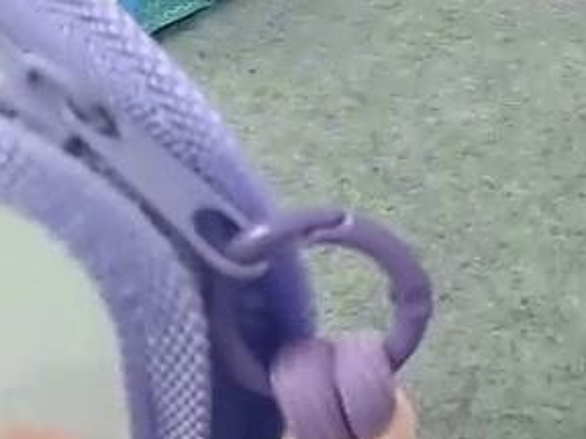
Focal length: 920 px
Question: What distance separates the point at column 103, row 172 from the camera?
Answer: 10.9 cm

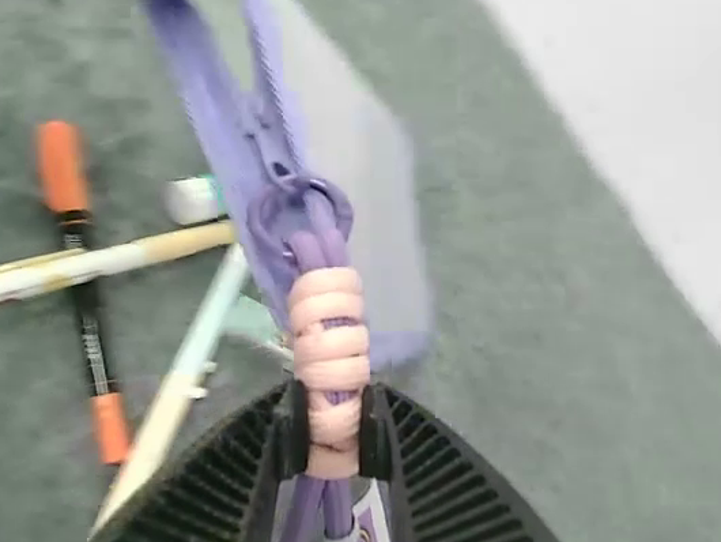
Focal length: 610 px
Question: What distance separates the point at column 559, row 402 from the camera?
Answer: 37.6 cm

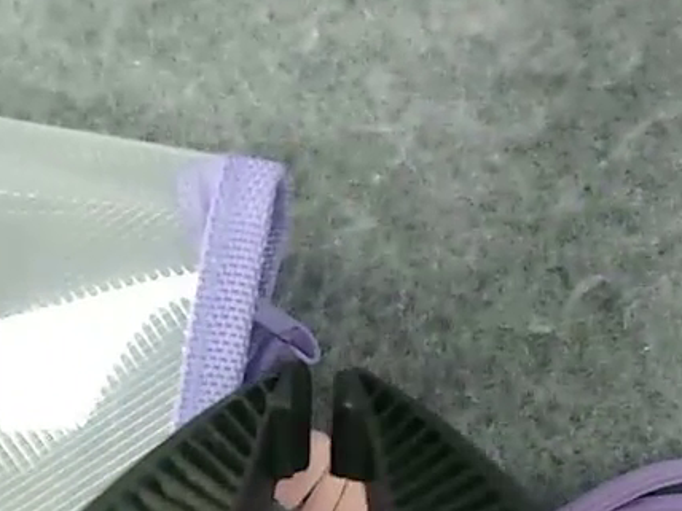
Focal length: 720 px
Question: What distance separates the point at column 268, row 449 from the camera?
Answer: 10.8 cm

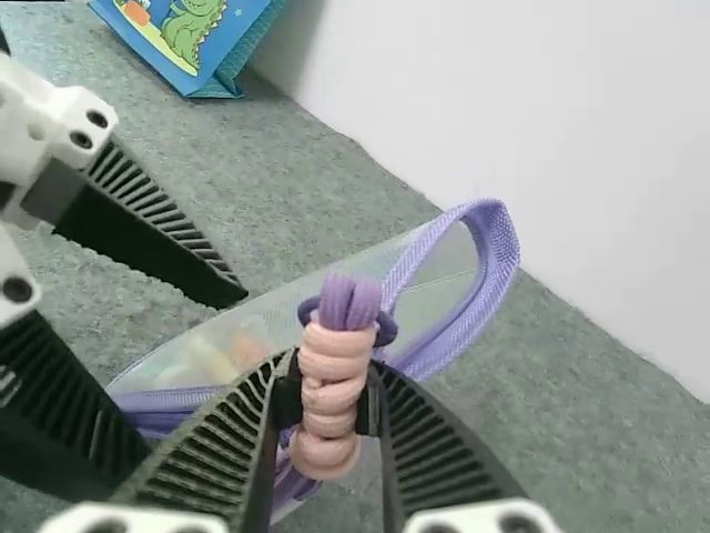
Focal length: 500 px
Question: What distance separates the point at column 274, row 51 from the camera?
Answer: 61.0 cm

